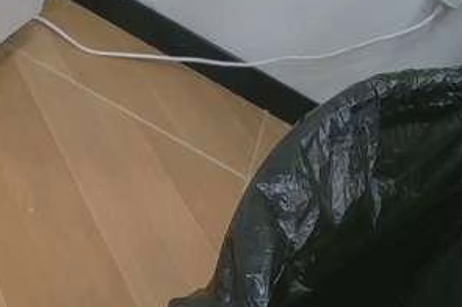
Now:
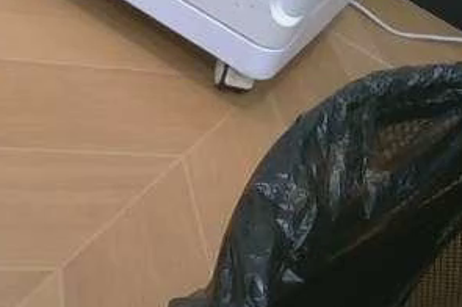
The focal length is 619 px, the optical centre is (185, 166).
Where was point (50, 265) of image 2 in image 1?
out of view
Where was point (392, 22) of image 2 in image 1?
[84, 40]
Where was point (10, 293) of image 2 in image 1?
out of view
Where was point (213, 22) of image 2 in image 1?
out of view
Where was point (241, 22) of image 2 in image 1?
out of view
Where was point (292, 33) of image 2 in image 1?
out of view
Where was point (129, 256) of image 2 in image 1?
out of view
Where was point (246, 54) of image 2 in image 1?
out of view
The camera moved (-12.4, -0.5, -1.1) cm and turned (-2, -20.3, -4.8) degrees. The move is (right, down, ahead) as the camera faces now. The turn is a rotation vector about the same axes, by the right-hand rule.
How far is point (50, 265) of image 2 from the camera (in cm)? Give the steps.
Same point in image 1: out of view, so can't triangulate
Depth by eye ≈ 53.5 cm
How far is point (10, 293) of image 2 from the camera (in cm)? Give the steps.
Same point in image 1: out of view, so can't triangulate
Depth by eye ≈ 50.8 cm
